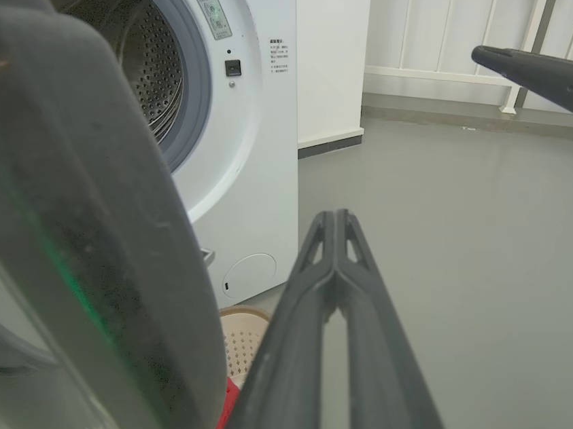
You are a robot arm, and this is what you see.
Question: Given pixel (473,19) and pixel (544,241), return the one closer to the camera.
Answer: pixel (544,241)

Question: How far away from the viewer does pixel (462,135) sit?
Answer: 5.1 feet

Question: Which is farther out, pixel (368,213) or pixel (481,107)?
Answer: pixel (481,107)

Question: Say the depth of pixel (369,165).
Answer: 4.2 feet

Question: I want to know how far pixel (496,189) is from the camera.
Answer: 3.6 feet

